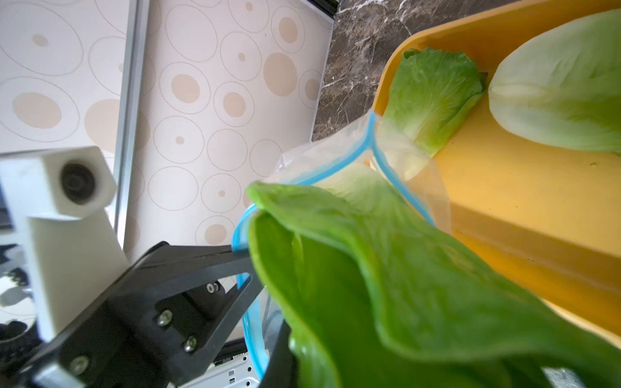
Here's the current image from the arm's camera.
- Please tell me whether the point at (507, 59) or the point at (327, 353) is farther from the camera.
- The point at (507, 59).
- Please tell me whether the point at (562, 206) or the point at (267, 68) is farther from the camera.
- The point at (267, 68).
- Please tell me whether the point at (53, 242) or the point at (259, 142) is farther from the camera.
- The point at (259, 142).
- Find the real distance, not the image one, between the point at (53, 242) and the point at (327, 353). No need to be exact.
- 137 mm.
